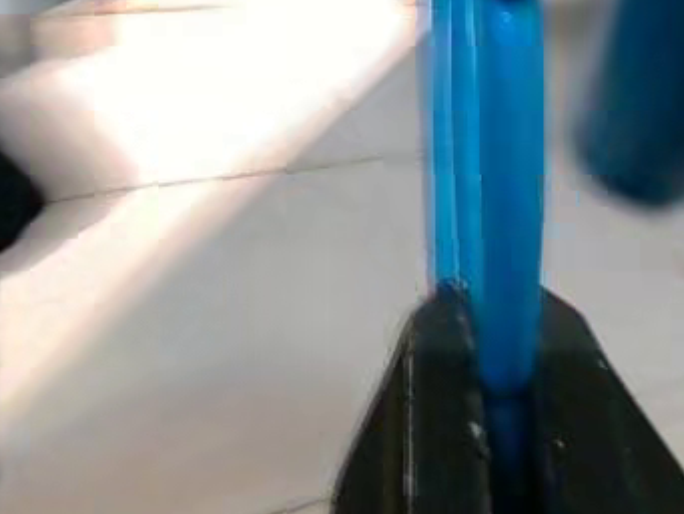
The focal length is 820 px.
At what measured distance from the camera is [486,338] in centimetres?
7.7

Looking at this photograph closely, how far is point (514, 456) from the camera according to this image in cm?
7.3

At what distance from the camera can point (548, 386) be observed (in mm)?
74

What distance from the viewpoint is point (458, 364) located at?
7.6cm

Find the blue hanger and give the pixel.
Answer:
(478,25)

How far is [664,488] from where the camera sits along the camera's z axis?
0.067m

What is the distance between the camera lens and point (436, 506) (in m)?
0.065

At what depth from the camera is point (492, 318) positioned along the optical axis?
7.6cm
